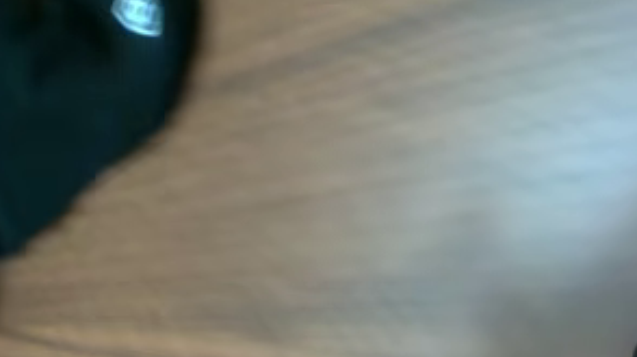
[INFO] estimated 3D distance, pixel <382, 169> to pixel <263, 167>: 4.8 cm
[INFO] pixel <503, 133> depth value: 23.4 cm
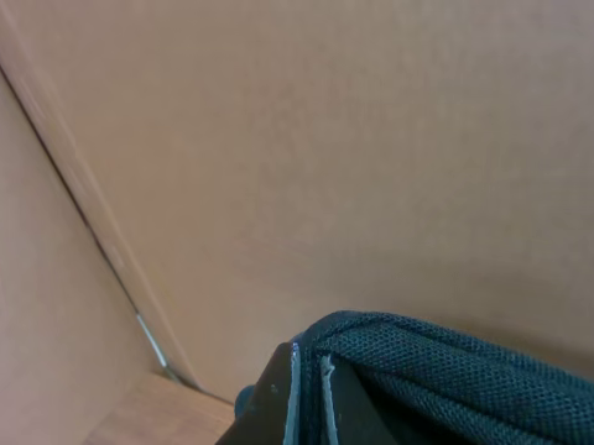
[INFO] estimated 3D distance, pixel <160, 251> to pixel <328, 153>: 27.8 cm
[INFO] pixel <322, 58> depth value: 25.4 cm
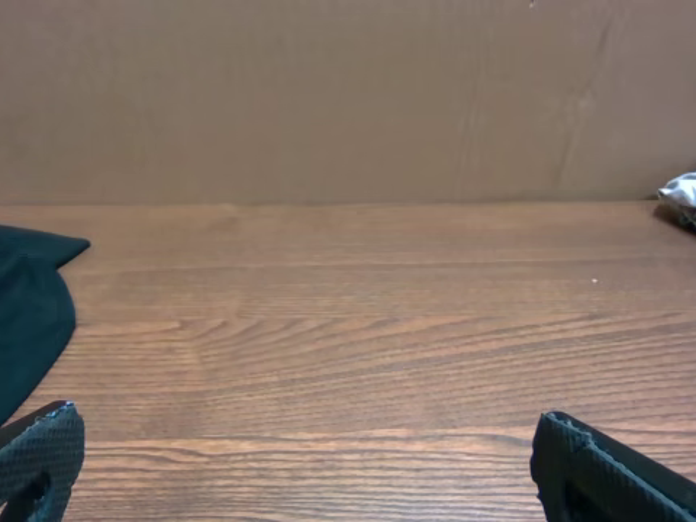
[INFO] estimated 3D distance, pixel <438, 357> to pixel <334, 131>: 31.6 cm
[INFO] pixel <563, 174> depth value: 64.9 cm
